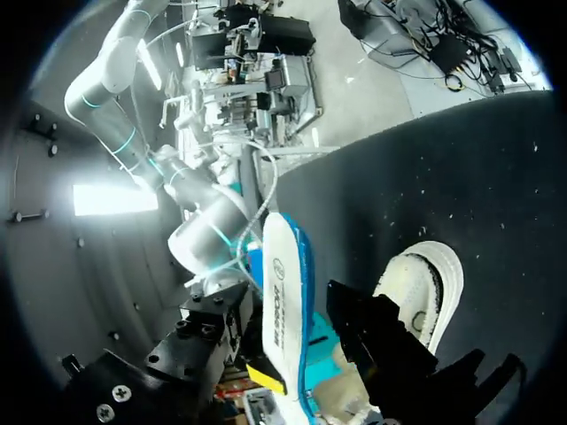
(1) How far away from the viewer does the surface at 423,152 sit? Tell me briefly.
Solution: I'd estimate 0.13 m.
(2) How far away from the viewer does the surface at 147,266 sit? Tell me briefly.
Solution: I'd estimate 3.10 m.
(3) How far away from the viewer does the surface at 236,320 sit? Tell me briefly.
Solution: I'd estimate 0.08 m.
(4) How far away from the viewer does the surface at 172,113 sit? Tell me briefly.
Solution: I'd estimate 3.66 m.
